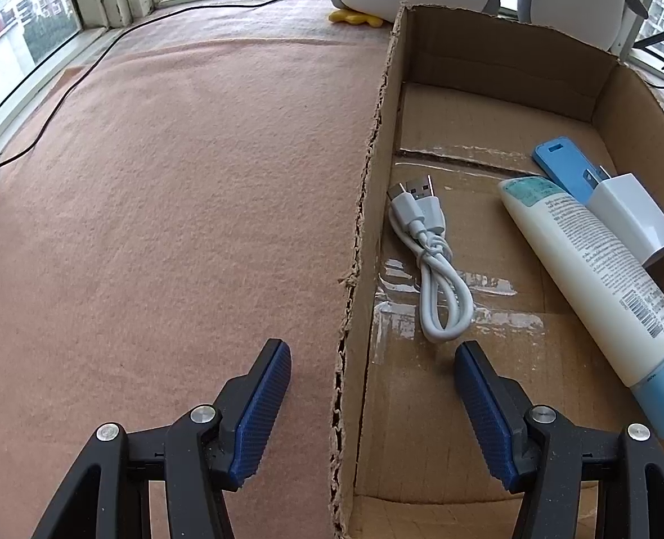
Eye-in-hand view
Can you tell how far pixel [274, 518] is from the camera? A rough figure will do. 11 cm from the camera.
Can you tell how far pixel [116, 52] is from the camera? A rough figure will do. 31 cm from the camera.
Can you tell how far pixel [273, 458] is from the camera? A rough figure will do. 12 cm from the camera.
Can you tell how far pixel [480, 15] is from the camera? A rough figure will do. 16 cm from the camera.
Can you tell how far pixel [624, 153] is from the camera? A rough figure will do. 16 cm from the camera.
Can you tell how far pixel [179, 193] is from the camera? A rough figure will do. 18 cm from the camera.
